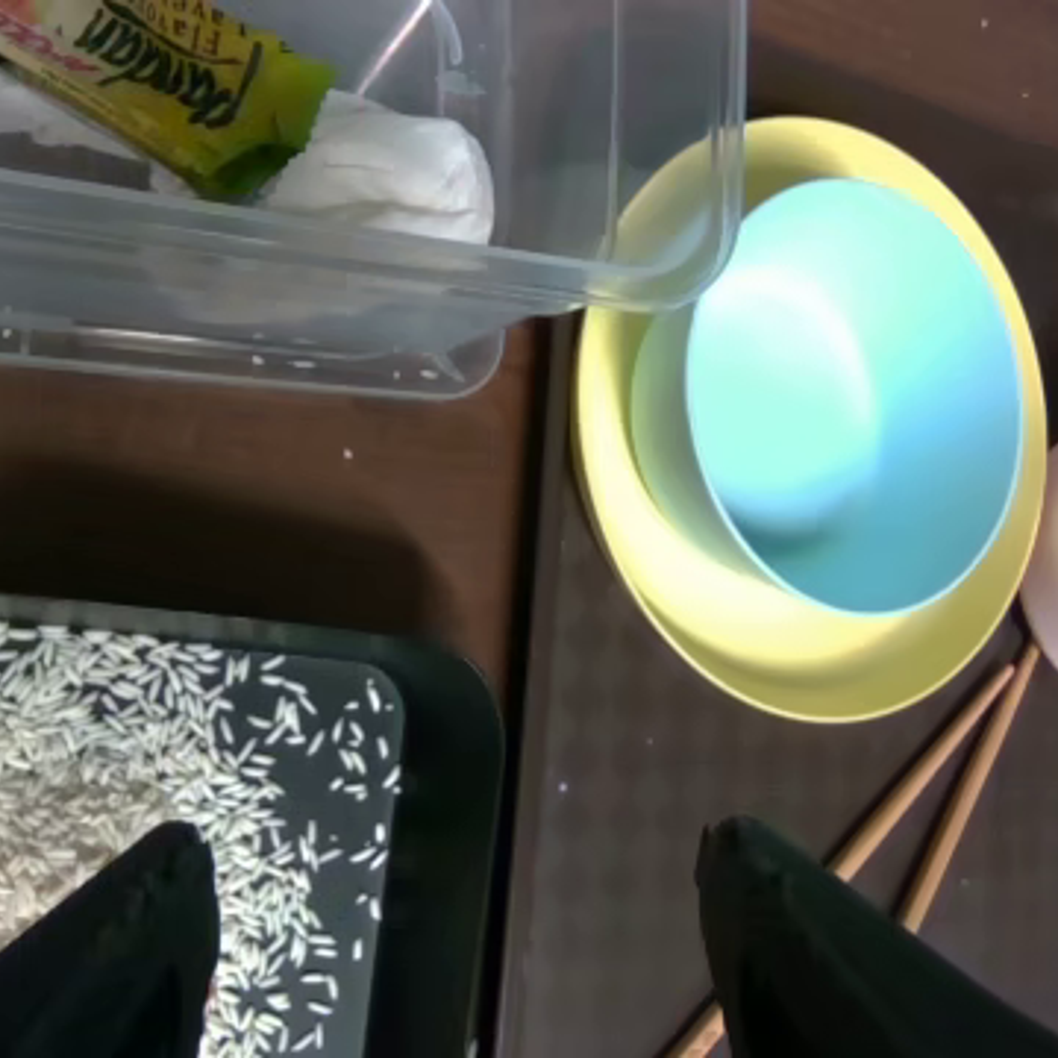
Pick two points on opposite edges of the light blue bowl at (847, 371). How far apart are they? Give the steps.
Actual size ~ 12.3 cm
Edges: (853, 180), (853, 609)
Size in the image = 609 - 180 = 429 px
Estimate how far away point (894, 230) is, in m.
0.282
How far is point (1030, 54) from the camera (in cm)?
36.5
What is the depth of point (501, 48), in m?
0.268
